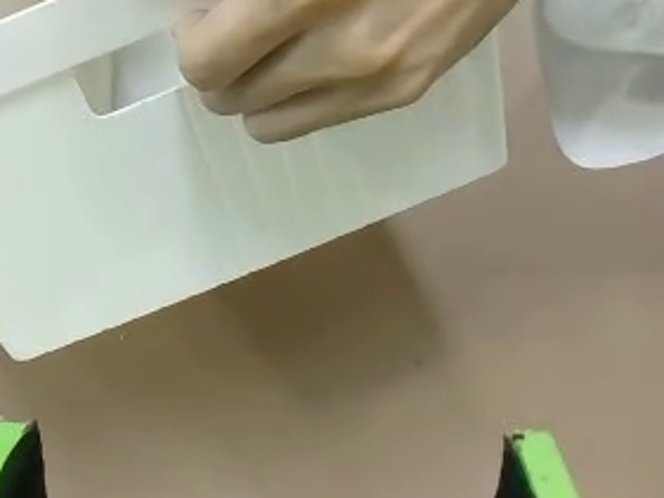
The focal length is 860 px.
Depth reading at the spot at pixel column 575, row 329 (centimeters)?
55.6
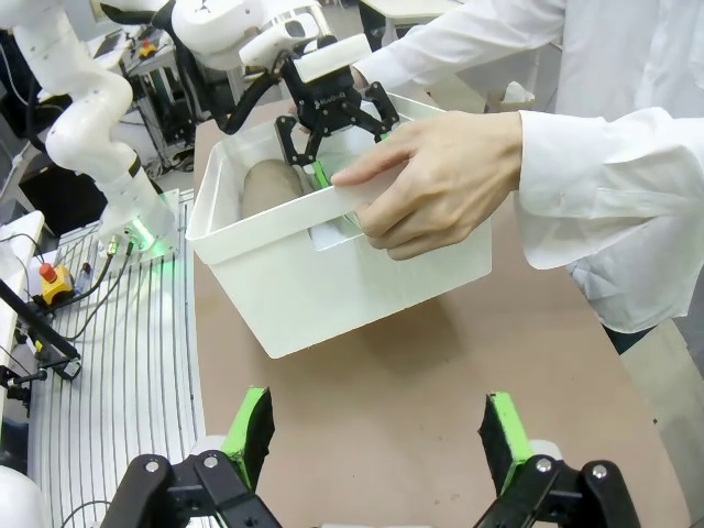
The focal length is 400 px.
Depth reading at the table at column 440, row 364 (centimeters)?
51.8
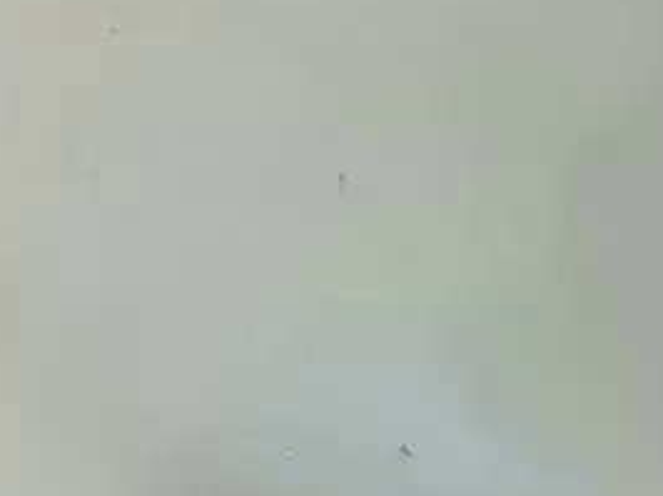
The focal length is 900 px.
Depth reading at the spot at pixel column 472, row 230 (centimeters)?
26.8
